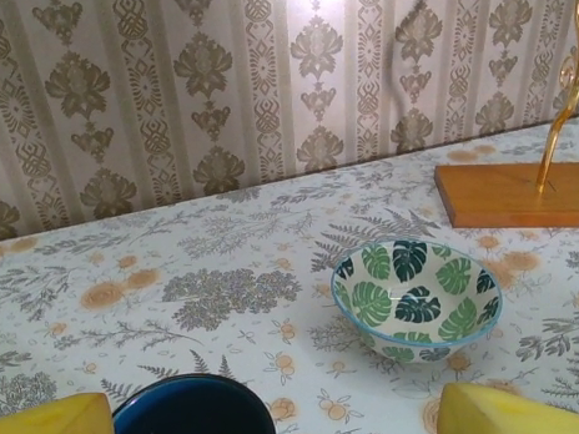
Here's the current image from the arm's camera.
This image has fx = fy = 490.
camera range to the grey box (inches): Not visible
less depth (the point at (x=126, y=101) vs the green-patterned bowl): green-patterned bowl
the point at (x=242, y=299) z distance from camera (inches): 17.6
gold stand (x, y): (x=542, y=193)
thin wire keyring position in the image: Not visible
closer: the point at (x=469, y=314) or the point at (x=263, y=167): point at (x=469, y=314)
